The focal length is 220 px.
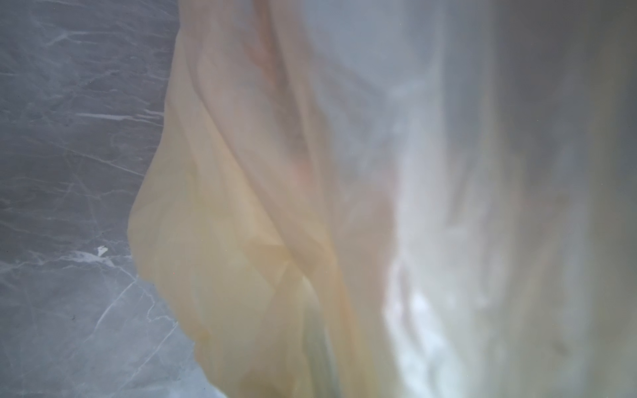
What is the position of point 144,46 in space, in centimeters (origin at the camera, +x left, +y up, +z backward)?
(11.9, 10.0, -15.9)

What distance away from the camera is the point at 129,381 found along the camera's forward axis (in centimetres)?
18.3

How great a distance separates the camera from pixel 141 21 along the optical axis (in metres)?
0.157

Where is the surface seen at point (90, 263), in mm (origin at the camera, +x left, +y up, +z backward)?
(164, -48, -166)

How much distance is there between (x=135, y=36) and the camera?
0.157 metres

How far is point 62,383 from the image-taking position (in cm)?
17.0

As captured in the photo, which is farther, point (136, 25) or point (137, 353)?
point (137, 353)

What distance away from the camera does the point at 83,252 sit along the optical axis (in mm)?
164

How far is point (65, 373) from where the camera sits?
170mm

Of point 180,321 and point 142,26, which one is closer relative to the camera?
point 142,26

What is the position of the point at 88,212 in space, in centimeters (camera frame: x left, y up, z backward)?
(16.1, -1.2, -16.2)

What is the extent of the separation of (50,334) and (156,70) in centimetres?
19.8

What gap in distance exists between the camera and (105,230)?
16.6 cm

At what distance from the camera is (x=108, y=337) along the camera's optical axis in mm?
175

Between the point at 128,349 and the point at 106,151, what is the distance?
147mm

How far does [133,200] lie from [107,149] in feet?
0.123

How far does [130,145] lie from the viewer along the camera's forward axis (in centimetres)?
16.4

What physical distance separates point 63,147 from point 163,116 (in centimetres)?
6.6

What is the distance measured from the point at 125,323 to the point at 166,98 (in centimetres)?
16.8

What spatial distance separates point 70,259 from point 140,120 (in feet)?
0.352

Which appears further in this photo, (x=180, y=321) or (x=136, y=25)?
(x=180, y=321)
